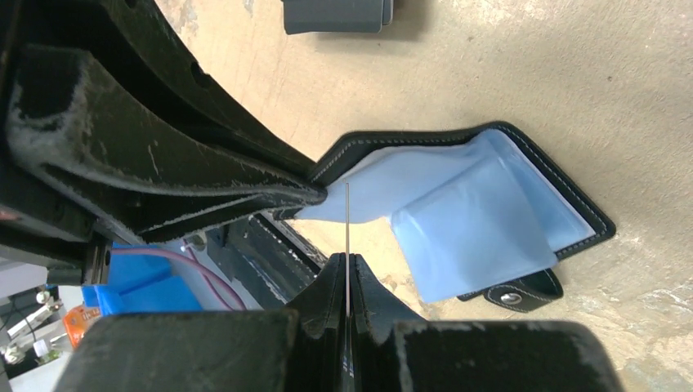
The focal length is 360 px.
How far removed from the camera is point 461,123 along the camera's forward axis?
0.667 feet

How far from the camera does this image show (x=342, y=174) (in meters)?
0.151

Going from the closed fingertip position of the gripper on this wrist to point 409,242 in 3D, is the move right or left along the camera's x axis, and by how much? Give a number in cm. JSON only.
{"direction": "right", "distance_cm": 3.6}

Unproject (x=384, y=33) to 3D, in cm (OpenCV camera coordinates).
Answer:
(2.0, -10.5, 22.1)

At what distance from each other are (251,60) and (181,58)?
0.803ft

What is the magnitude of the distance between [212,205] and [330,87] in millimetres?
160

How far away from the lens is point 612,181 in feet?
0.528

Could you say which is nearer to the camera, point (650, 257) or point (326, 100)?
point (650, 257)

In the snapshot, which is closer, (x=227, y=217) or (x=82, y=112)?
(x=82, y=112)

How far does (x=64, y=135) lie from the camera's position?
0.061 m

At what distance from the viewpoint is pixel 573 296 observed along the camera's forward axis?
0.611ft

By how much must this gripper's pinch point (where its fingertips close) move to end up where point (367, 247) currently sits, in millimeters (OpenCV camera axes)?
(13, 11, 136)

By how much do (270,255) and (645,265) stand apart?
320 millimetres

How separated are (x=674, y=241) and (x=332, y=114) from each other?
0.698 feet

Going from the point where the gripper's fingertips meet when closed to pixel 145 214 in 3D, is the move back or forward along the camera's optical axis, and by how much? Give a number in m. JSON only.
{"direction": "back", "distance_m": 0.021}

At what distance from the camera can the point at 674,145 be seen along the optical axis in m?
0.143

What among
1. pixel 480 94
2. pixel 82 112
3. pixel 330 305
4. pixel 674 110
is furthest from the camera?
pixel 480 94

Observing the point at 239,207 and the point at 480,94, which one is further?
the point at 480,94

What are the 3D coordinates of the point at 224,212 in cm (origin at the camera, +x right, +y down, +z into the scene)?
(-5.6, 0.5, 15.5)

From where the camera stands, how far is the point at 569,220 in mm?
168

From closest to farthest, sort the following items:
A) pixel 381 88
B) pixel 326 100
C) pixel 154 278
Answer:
pixel 381 88 → pixel 326 100 → pixel 154 278

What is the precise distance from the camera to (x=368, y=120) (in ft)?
0.814

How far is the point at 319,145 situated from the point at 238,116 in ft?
0.557

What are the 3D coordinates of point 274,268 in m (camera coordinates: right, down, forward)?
(-0.086, 0.073, 0.387)

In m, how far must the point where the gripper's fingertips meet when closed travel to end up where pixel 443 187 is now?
0.072

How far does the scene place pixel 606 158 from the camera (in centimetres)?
16.0

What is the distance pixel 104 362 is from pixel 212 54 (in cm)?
39.5
